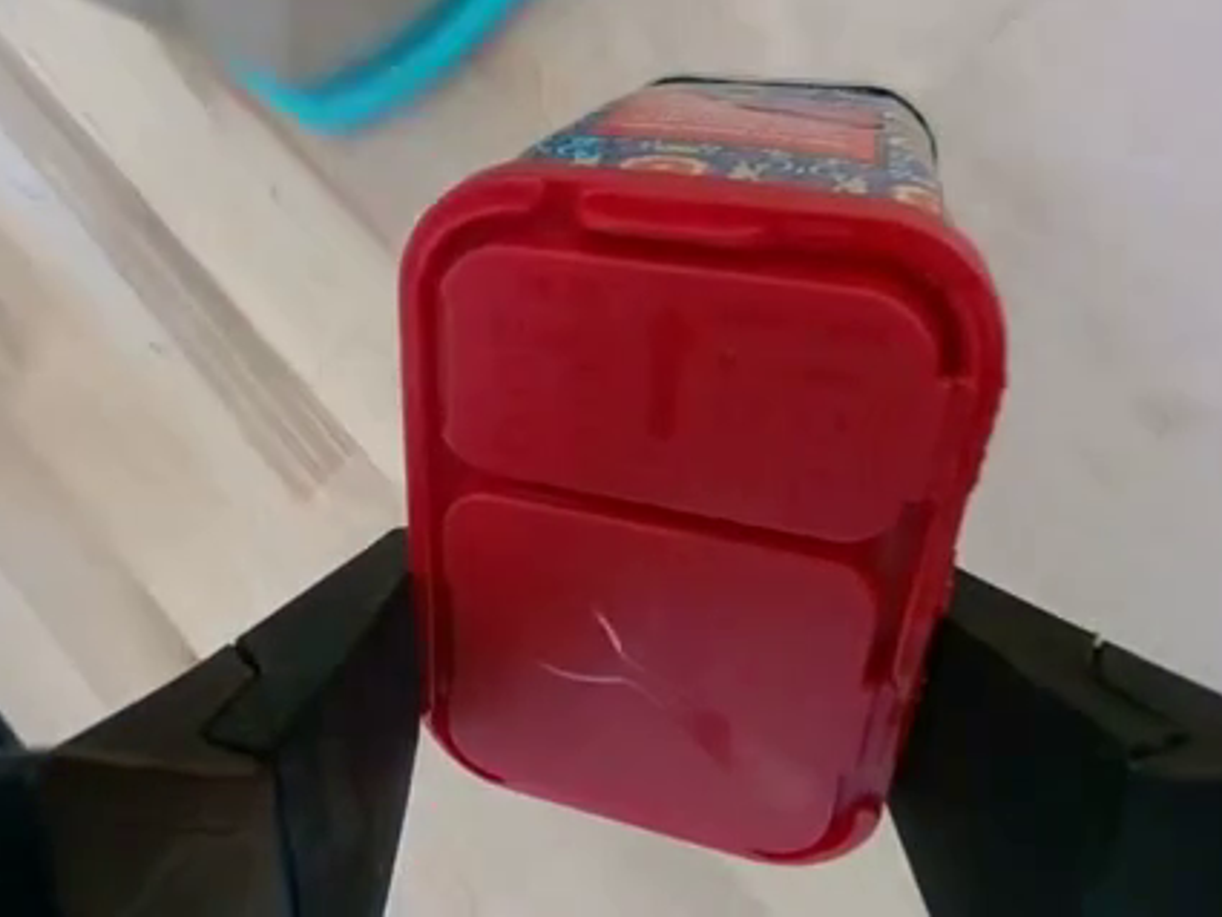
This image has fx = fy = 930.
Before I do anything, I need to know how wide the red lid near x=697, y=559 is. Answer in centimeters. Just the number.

4.7

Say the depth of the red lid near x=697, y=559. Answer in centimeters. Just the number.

8.0

